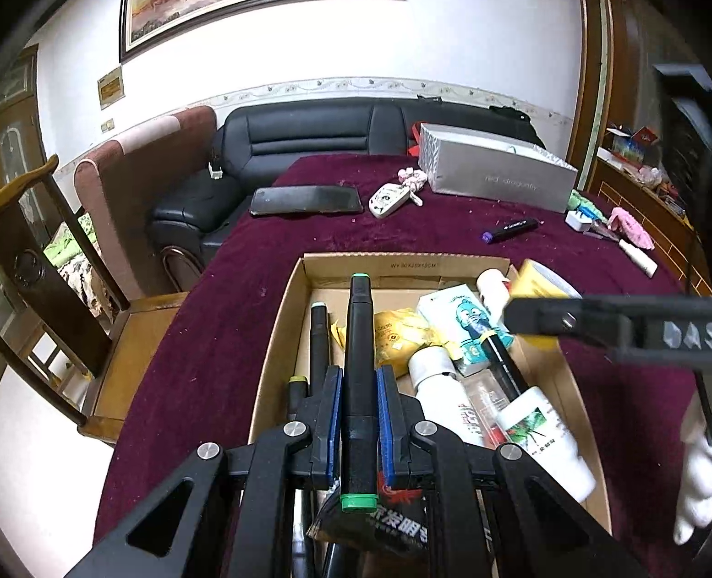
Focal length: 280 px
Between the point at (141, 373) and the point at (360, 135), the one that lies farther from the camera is the point at (360, 135).
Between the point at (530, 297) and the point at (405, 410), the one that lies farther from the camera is the point at (530, 297).
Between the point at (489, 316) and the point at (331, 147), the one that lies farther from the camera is the point at (331, 147).
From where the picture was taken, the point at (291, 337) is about 20.2 cm away.
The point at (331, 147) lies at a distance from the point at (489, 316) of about 130.3 cm.
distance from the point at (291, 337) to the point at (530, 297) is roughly 16.0 cm
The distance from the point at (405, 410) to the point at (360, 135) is 141.3 cm.
